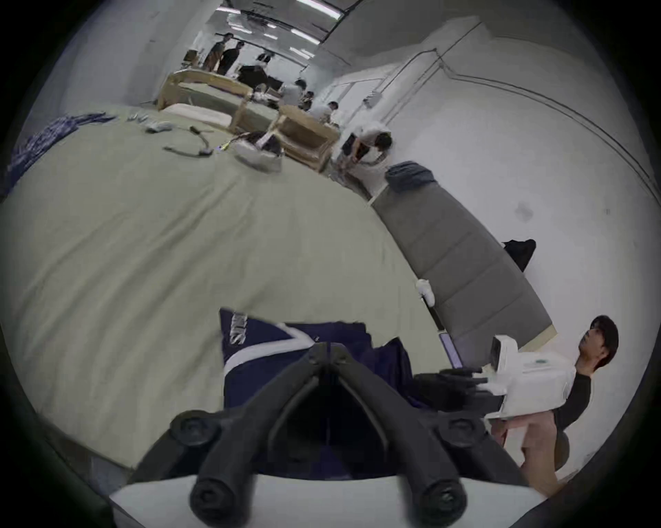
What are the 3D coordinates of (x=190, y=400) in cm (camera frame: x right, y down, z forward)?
(-15.9, 15.4, 14.8)

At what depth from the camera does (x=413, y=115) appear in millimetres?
2797

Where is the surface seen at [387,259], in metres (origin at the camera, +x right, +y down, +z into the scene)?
(0.223, -0.021, 0.744)

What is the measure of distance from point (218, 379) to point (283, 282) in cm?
21.1

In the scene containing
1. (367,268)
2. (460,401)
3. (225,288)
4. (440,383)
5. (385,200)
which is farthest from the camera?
(385,200)

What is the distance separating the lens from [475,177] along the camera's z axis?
1.773 metres

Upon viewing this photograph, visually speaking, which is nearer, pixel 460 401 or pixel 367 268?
pixel 460 401

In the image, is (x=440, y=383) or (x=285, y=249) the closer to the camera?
(x=440, y=383)

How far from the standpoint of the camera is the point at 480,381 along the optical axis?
0.153m

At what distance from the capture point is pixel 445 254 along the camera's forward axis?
732mm

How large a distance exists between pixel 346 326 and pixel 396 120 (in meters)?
3.984

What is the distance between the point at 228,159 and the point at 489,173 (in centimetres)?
254.4

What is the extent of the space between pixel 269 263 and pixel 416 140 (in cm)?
354.3

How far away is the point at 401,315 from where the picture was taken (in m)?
0.535

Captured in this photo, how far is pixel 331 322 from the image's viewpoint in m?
0.344

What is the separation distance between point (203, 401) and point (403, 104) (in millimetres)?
4299

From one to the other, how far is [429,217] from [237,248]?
32.72 inches

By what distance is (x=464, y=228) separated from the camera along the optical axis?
67.8cm

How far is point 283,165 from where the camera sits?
0.790 m

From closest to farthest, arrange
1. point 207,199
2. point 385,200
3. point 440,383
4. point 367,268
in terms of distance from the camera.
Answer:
1. point 440,383
2. point 207,199
3. point 367,268
4. point 385,200

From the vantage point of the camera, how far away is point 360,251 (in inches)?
25.26

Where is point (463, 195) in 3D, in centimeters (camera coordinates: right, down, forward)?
(158.6, -83.2, 190.6)

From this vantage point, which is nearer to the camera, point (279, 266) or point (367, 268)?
point (279, 266)
